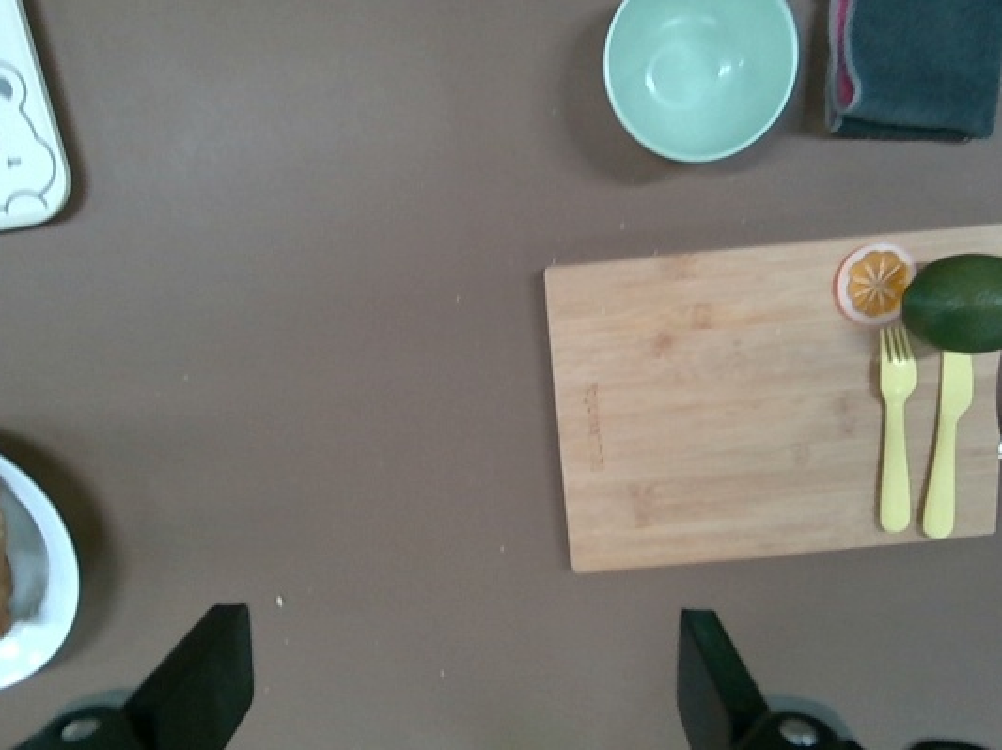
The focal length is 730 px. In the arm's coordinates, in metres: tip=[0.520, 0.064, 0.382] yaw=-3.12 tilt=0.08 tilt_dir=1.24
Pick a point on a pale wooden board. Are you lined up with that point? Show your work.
Pale wooden board: pixel (717, 386)
Going straight down, the gripper lands at: (514, 344)
Offset right in the picture ≈ 0.147 m
Offset up in the picture ≈ -0.029 m
Picture right, in the arm's axes = (cos(yaw), sin(yaw)) = (cos(-3.12), sin(-3.12)) = (-1.000, -0.022)
Picture up, in the arm's axes = (-sin(yaw), cos(yaw)) = (0.022, -1.000)
Move = offset right × picture right + offset up × picture up = 0.147 × (-1.000, -0.022) + (-0.029) × (0.022, -1.000) = (-0.148, 0.026) m
Goal = tip + move = (0.520, 0.064) + (-0.148, 0.026) = (0.372, 0.090) m
Length of the move = √((-0.148)² + 0.026²) = 0.150 m
Lined up (within 0.02 m)? 0.150 ≥ 0.02, so no
